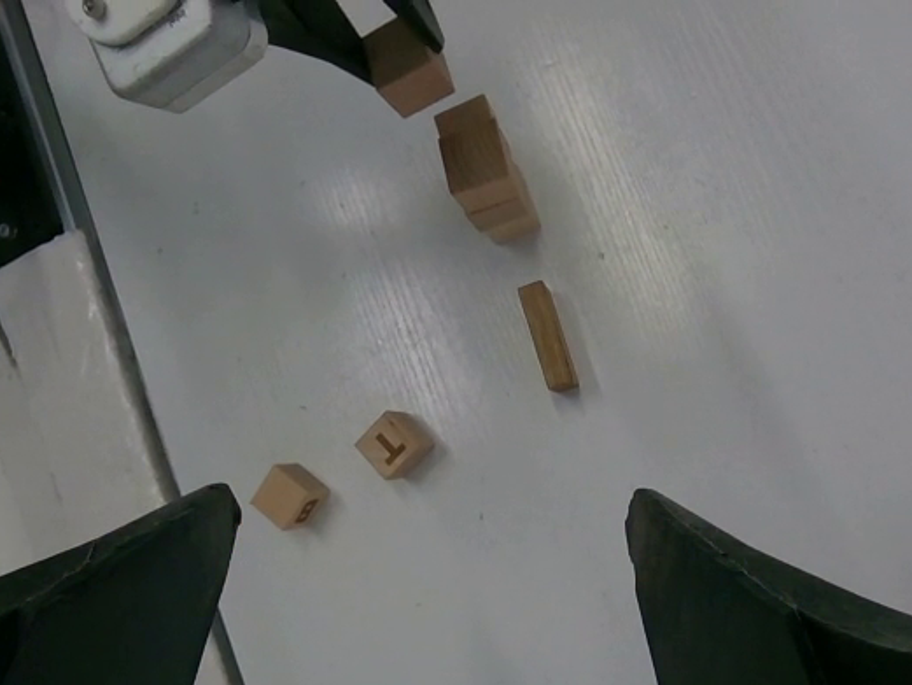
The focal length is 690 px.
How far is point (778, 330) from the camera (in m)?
0.371
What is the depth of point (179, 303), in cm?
48.1
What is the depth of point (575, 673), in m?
0.396
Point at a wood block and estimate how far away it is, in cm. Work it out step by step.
Pixel: (289, 498)
Opposite edges: (269, 519), (308, 472)
Size in the image = sqrt((308 - 269)^2 + (519 - 472)^2) = 61 px
True size: about 3.7 cm
Distance = focal length * true size / size in the image = 690 * 3.7 / 61 = 41.9 cm
